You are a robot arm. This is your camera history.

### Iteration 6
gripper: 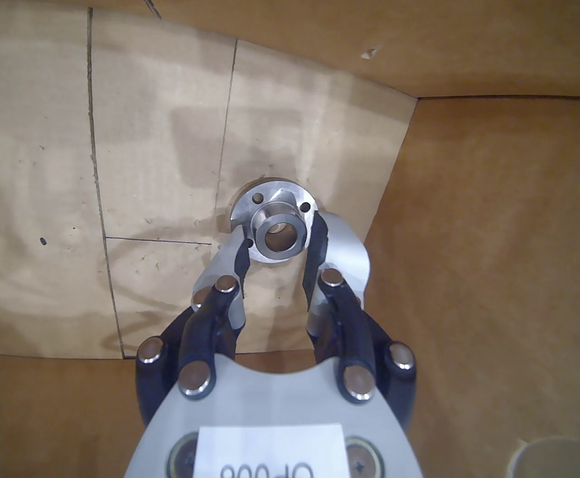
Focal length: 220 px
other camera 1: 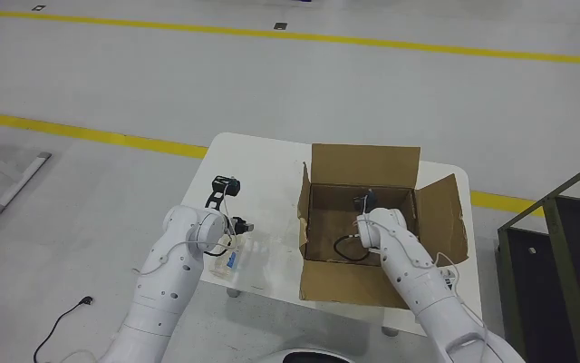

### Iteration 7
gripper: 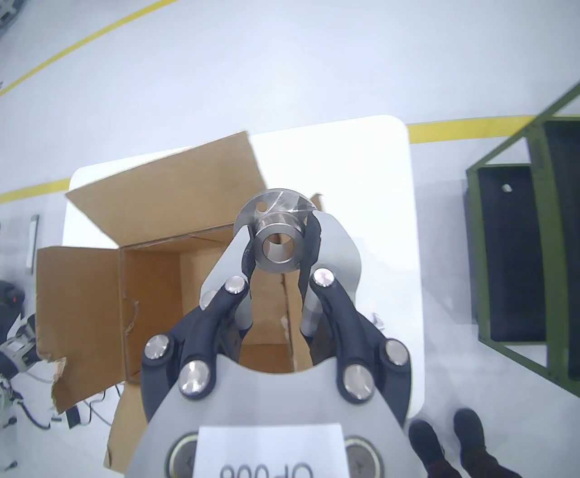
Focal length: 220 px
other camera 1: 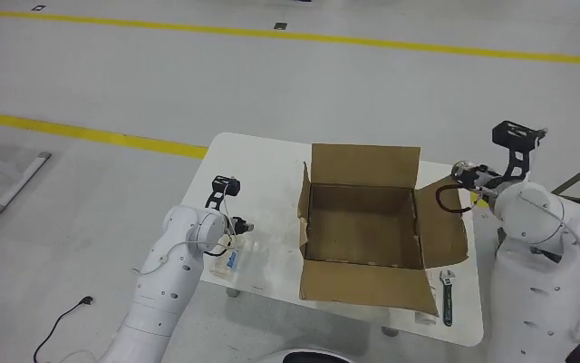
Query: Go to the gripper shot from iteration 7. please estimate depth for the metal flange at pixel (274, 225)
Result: Somewhere near 12.2cm.
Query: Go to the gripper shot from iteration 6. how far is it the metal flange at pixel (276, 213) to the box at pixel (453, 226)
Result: About 9.4cm.
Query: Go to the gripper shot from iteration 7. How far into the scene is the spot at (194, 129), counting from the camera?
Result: Roughly 135.5cm.
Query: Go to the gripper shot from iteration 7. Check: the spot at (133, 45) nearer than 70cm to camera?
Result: no
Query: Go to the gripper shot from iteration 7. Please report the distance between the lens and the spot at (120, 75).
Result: Somewhere near 164.1cm.
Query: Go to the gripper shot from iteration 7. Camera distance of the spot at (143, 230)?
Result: About 34.1cm from the camera.
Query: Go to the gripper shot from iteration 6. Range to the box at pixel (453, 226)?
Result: It's roughly 10.8cm from the lens.
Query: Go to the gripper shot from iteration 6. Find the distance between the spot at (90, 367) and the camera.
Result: 16.0cm.
